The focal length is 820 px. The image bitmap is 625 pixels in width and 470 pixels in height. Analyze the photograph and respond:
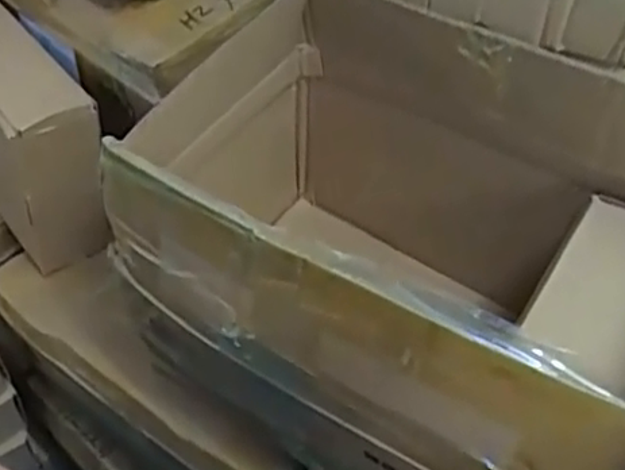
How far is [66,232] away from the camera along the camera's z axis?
748mm

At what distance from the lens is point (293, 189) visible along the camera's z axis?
2.578 ft

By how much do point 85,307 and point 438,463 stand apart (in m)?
0.39

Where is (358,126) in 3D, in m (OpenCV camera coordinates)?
(0.037, -0.090, 0.698)

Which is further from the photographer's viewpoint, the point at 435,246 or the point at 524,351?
the point at 435,246

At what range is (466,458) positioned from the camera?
17.56 inches

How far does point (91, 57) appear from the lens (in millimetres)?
685

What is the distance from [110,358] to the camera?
713 mm

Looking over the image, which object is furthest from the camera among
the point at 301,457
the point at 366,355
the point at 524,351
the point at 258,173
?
the point at 258,173

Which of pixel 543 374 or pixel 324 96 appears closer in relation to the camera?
pixel 543 374

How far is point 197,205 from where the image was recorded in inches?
17.85

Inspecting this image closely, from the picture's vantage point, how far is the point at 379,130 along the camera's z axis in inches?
27.20

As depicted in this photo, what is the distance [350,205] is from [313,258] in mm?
354

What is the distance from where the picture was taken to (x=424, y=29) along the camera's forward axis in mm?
567

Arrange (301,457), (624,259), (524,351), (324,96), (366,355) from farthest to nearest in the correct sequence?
(324,96)
(301,457)
(624,259)
(366,355)
(524,351)

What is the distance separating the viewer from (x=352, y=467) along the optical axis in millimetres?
588

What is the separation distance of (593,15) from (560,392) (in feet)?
0.91

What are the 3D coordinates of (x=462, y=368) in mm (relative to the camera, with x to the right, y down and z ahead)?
(75, 67, 417)

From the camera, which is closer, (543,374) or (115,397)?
(543,374)

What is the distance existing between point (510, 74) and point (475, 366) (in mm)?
225

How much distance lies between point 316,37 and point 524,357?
32.8 cm

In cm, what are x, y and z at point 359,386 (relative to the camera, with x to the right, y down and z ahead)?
(2.6, 8.6, 46.3)

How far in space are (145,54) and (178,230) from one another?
0.742ft
